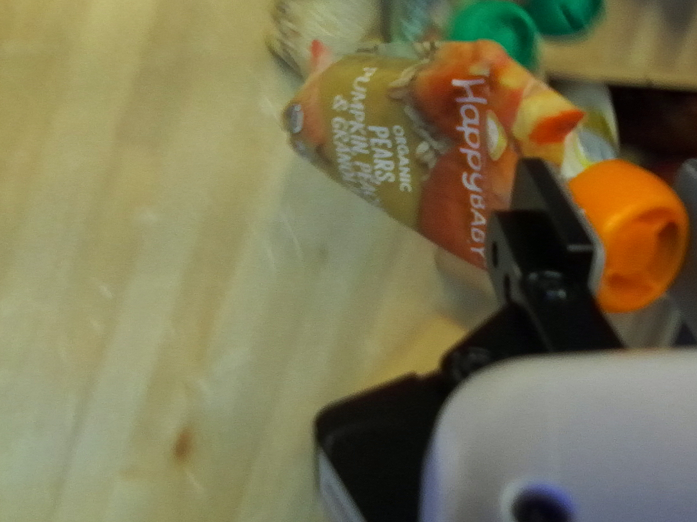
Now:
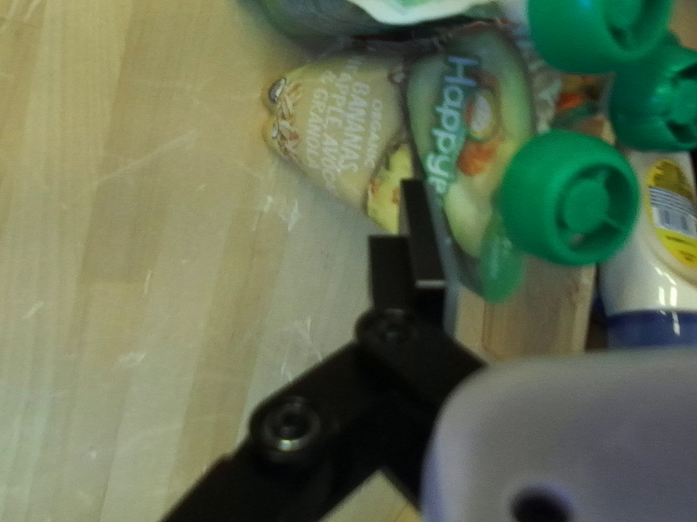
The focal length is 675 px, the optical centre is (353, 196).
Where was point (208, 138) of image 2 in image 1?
[225, 45]
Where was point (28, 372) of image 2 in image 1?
[67, 213]
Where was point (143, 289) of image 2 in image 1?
[162, 160]
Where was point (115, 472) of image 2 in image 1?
[124, 314]
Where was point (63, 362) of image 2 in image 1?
[95, 209]
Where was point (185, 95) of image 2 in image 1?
[210, 6]
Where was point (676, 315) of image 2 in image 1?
hidden
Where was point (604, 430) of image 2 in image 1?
on the gripper
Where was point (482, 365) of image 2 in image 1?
on the gripper
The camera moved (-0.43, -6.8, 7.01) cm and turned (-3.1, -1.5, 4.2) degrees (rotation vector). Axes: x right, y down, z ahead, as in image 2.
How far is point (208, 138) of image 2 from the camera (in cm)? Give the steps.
Same point in image 1: (225, 45)
Lens distortion: small
Without the rotation = (225, 45) rotated by (3.1, 1.5, -4.2) degrees = (230, 16)
Disparity in y = 16 - 138 = -122 px
Pixels from centre = 16 - 196 = -180 px
Depth = (focal length * move down - pixels from centre * move ahead) / disparity = (675 * (-6.8) - (-180) * 7.01) / (-122) = (-4590 - (-1261.8)) / (-122) = -3328.2 / (-122) = 27.3 cm
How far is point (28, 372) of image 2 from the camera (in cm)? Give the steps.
Same point in image 1: (67, 213)
Lens distortion: small
Without the rotation = (67, 213) rotated by (3.1, 1.5, -4.2) degrees = (88, 197)
Disparity in y = 197 - 372 = -175 px
Pixels from centre = 197 - 196 = 1 px
Depth = (focal length * move down - pixels from centre * move ahead) / disparity = (675 * (-6.8) - 1 * 7.01) / (-175) = (-4590 - 7.01) / (-175) = -4597.01 / (-175) = 26.3 cm
